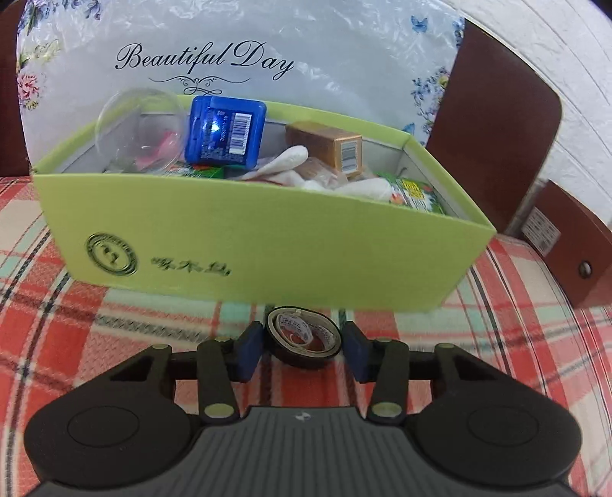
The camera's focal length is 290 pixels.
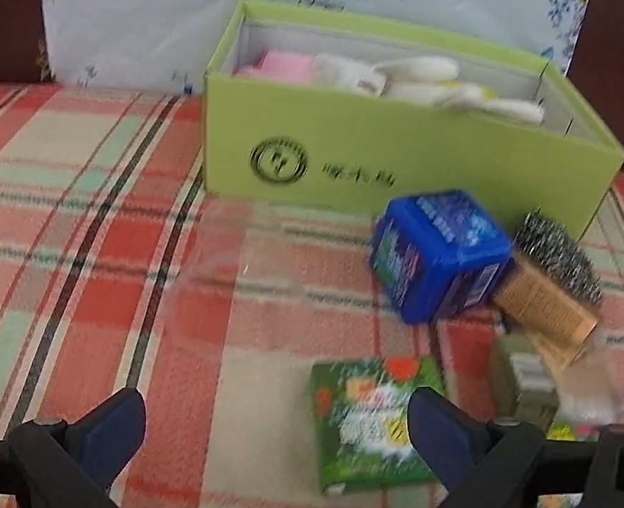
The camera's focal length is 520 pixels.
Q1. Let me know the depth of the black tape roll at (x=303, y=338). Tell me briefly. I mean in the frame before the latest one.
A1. Its depth is about 15.6 centimetres.

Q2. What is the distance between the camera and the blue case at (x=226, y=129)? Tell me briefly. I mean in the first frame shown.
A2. It's roughly 19.0 centimetres from the lens.

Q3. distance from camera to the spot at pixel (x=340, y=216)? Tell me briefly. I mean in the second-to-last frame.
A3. I'd estimate 13.3 centimetres.

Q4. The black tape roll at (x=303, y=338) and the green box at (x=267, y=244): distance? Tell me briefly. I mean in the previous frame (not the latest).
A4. The distance is about 5.6 centimetres.

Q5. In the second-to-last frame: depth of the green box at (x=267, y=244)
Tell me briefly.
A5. That's 14.4 centimetres.

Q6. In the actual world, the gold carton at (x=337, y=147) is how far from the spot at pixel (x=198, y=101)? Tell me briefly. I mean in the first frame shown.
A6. I'd say 11.0 centimetres.

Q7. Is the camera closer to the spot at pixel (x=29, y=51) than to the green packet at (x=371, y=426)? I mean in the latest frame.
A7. Nope

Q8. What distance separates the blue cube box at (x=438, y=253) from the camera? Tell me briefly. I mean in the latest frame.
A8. The camera is 26.0 centimetres from the blue cube box at (x=438, y=253).

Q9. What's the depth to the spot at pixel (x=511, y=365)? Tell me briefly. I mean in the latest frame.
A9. That's 24.8 centimetres.

